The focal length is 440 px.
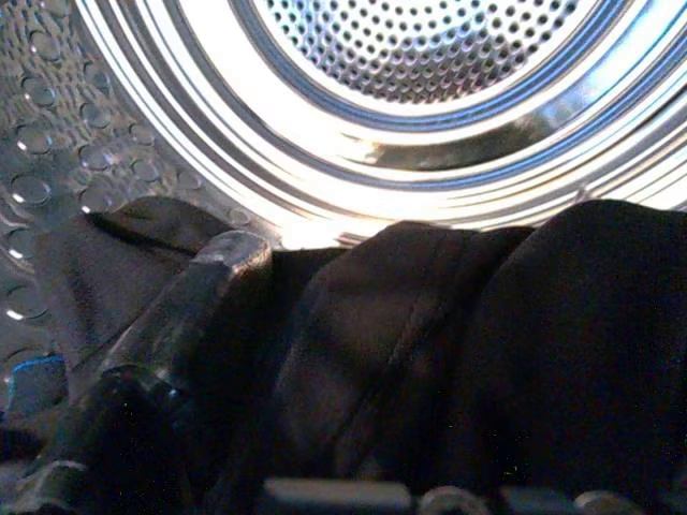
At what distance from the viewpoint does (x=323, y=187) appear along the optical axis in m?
0.43

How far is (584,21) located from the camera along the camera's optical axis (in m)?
0.35

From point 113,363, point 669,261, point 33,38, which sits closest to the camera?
point 113,363

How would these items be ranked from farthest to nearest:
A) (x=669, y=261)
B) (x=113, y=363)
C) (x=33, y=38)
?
(x=33, y=38) → (x=669, y=261) → (x=113, y=363)

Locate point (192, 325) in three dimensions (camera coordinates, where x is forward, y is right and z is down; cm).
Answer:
(6.0, -2.1, 1.0)

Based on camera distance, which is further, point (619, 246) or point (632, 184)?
point (632, 184)

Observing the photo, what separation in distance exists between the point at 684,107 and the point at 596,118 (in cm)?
5.7

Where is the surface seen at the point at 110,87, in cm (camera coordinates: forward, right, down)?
(37.3, -20.2, -14.5)

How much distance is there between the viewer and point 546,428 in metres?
0.07

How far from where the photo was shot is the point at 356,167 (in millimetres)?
430

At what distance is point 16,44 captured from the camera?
0.33 m

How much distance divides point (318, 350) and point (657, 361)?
0.06 meters

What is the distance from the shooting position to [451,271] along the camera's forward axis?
0.303 feet

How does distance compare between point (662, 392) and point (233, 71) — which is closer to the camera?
point (662, 392)

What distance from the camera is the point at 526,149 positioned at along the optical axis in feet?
1.27

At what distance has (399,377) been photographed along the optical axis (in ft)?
0.27

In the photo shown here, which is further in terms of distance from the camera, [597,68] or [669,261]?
[597,68]

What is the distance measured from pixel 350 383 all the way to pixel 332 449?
1.1 centimetres

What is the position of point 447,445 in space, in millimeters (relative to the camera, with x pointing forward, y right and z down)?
(76, 18, 33)

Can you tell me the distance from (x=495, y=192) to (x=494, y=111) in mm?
75

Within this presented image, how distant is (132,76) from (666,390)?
0.43 metres

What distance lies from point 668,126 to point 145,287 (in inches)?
15.37

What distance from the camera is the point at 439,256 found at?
95mm
